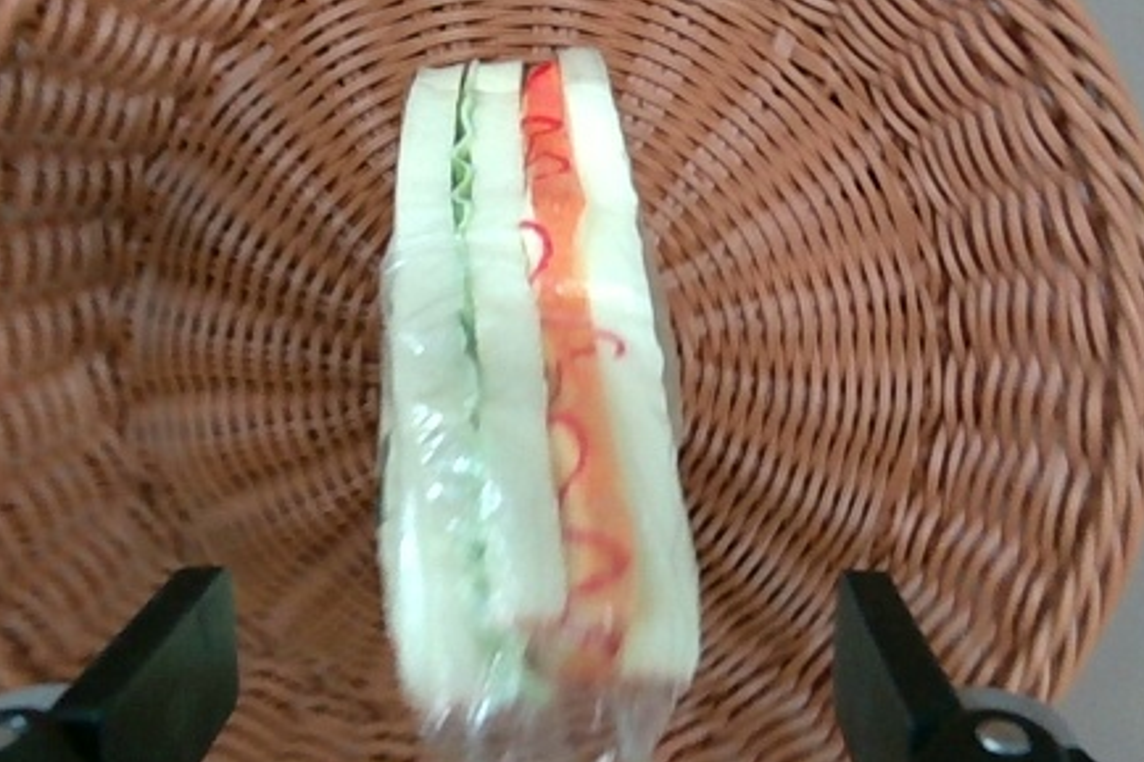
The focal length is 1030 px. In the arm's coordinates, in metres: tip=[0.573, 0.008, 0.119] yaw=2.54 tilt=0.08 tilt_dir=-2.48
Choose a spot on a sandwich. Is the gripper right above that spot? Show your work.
Sandwich: at (533, 433)
Where the gripper would land: (543, 586)
Gap right in the image ≈ -0.002 m
Gap up in the image ≈ 0.022 m
Image right, in the arm's axes = (cos(yaw), sin(yaw)) = (cos(2.54), sin(2.54)) = (-0.824, 0.566)
Image up, in the arm's axes = (-sin(yaw), cos(yaw)) = (-0.566, -0.824)
Move = gap right × image right + gap up × image up = -0.002 × (-0.824, 0.566) + 0.022 × (-0.566, -0.824) = (-0.011, -0.019) m
New position = tip + move = (0.573, 0.008) + (-0.011, -0.019) = (0.562, -0.011) m
Length of the move = √((-0.011)² + (-0.019)²) = 0.022 m
Lined up (within 0.02 m)? 0.022 ≥ 0.02, so no
